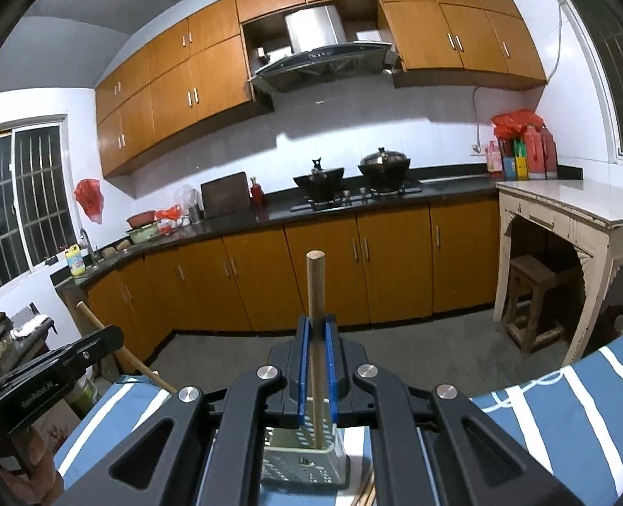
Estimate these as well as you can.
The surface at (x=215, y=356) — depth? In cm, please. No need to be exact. 151 cm
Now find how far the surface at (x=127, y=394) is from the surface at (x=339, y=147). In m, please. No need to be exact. 1.76 m
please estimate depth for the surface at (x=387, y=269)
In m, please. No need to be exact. 1.32 m
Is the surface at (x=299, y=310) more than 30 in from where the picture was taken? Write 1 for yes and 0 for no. 1
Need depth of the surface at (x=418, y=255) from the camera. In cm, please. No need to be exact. 126 cm
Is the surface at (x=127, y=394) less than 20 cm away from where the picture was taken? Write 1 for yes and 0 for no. 0
